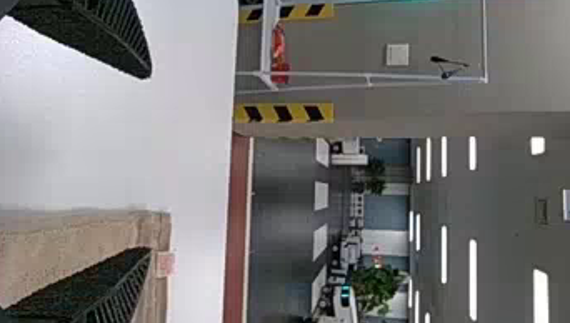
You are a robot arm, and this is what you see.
I need to know: is the towel at x=64, y=242 over 0.19 meters from the camera? Reply YES or NO.
=> YES
I want to know how far pixel x=525, y=29 is from the towel at x=64, y=242. (in m)
=> 2.30 meters
Give me the depth of pixel x=442, y=69. (in m)
=> 1.94 meters
Verify: pixel x=549, y=320 has smaller depth from the camera than pixel x=559, y=94. Reply YES or NO.
=> NO
So how much further back is pixel x=559, y=295 than pixel x=154, y=75, then? (in m)
=> 2.76 meters
How far is pixel x=549, y=320 away from pixel x=154, y=75? (in m)
=> 4.22 meters
Please determine whether pixel x=525, y=29 is closer to the camera than pixel x=109, y=80. Reply YES or NO.
=> NO
